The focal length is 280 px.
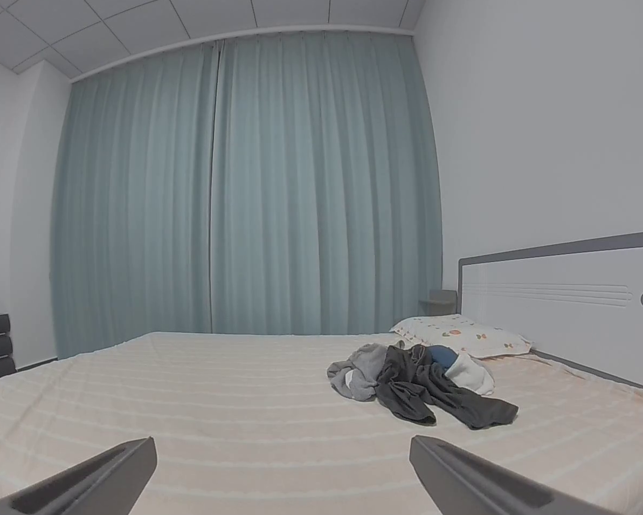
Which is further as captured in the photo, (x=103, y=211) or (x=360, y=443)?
(x=103, y=211)

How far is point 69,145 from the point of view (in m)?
1.959

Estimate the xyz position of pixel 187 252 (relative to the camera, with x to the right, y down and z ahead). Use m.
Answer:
(-0.965, -0.057, 1.898)

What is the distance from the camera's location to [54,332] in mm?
1767

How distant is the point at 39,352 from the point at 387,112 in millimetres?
3555

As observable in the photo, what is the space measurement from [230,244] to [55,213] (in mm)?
1787

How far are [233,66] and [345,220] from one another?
1622mm

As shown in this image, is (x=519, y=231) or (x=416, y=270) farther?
(x=416, y=270)

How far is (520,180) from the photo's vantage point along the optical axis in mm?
1188

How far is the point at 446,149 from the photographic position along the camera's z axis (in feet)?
6.342

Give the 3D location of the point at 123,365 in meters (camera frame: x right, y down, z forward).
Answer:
(-0.727, 0.380, 0.814)

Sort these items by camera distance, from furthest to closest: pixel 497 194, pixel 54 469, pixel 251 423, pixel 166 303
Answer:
1. pixel 166 303
2. pixel 497 194
3. pixel 251 423
4. pixel 54 469

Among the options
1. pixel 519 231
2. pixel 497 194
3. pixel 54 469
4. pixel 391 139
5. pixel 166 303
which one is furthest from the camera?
pixel 391 139

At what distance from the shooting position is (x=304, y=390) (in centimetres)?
71.3

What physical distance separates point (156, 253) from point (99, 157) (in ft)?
3.650

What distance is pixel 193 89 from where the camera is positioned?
205.2cm

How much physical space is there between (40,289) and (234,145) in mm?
2097

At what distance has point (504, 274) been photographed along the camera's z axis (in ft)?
4.187

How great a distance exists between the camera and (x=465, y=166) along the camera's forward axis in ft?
5.556

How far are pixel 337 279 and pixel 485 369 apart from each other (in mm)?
1282

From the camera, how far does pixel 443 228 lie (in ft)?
6.661

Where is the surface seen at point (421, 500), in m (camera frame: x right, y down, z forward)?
(0.154, 0.328, 0.292)

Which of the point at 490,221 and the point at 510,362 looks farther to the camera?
the point at 490,221
